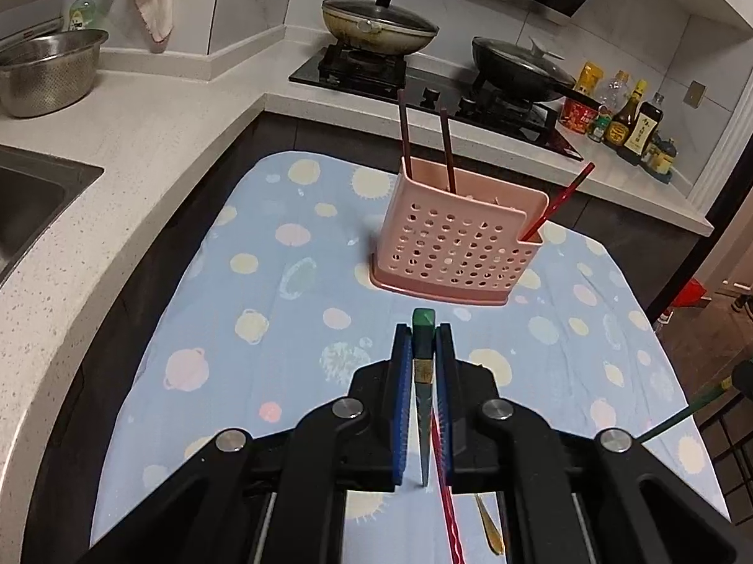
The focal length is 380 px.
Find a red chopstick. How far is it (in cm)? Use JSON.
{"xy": [562, 198], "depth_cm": 45.3}
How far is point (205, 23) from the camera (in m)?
0.583
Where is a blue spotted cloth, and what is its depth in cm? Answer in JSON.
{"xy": [275, 312], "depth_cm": 36.3}
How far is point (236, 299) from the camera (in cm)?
35.6
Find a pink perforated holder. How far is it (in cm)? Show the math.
Location: (448, 248)
Endpoints: (384, 218), (532, 258)
Size in the image = √((532 − 384)² + (258 − 218)²) = 153 px
True size ≈ 18.2 cm
Distance = focal length × true size ÷ size in the image = 380 × 18.2 ÷ 153 = 45.2 cm
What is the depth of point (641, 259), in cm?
104.1
